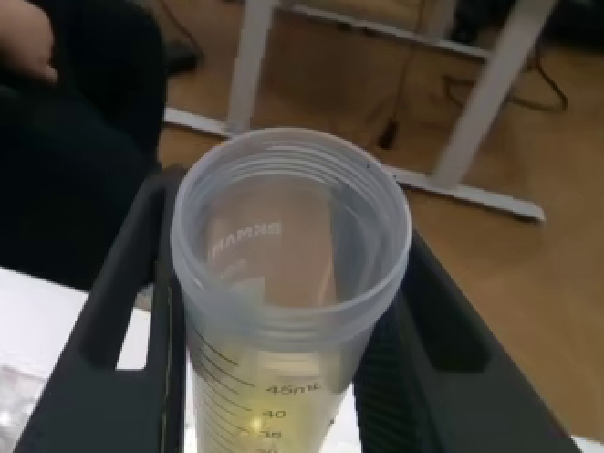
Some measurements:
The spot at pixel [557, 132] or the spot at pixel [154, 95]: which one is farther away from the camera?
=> the spot at pixel [557, 132]
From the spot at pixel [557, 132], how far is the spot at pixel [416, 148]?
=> 0.58m
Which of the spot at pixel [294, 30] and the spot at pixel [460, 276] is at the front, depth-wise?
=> the spot at pixel [460, 276]
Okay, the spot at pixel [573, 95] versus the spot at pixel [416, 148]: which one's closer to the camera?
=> the spot at pixel [416, 148]
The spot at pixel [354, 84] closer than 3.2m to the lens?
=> yes
